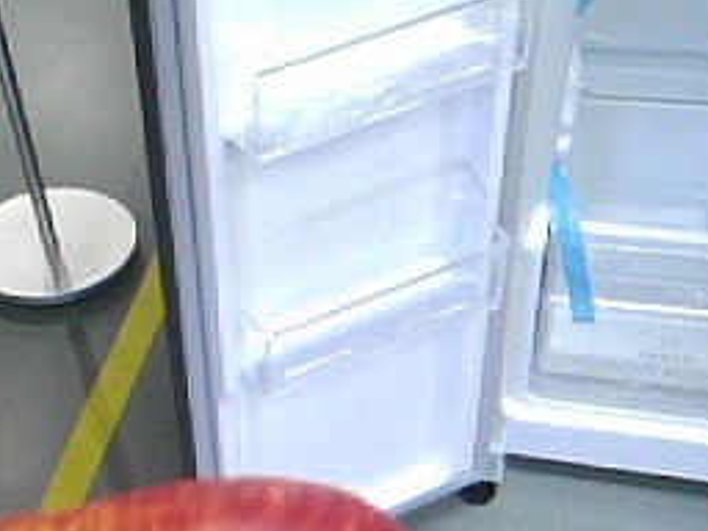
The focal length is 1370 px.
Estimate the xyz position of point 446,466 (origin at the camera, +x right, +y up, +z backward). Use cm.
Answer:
(10.8, -23.7, -162.5)

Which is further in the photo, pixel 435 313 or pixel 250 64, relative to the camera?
pixel 435 313

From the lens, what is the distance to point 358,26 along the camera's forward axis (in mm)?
1183

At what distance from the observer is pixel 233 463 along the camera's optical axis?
1.362 m

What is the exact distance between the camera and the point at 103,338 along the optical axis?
1.954 meters

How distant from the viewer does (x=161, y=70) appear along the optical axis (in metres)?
1.097

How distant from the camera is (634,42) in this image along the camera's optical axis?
1857 mm

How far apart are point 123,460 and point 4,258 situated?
46.6cm

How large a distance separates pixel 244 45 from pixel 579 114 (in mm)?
816

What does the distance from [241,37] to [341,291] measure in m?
0.325

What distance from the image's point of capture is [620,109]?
182.5 centimetres

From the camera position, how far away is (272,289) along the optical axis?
1285mm

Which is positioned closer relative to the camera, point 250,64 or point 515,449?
point 250,64

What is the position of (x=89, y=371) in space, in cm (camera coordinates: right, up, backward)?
(-37.3, -15.0, -190.1)

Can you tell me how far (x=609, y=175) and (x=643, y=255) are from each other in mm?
325

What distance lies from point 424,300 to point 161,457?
53.7 cm

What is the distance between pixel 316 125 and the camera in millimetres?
1117

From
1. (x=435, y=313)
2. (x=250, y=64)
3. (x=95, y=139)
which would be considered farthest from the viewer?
(x=95, y=139)

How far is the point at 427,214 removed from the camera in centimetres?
135.4

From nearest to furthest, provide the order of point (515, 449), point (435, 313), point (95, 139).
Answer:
point (435, 313), point (515, 449), point (95, 139)

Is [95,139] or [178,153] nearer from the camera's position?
[178,153]

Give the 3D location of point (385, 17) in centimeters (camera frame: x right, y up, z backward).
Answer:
(2.4, 20.9, -119.5)

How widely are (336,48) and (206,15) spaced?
106mm
